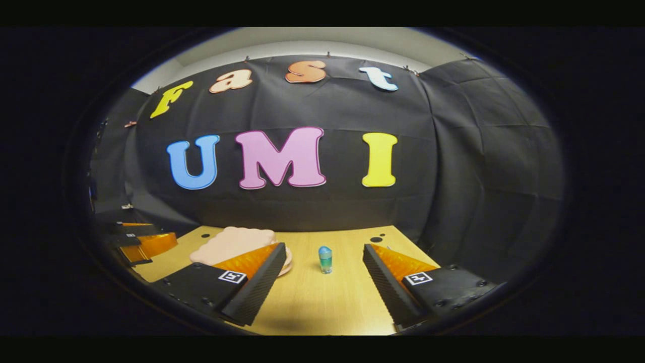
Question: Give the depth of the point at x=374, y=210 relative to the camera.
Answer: 72.0 centimetres

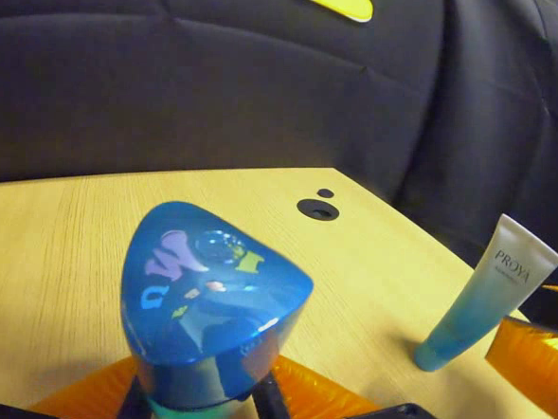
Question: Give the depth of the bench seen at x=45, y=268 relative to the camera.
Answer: 18.7 centimetres

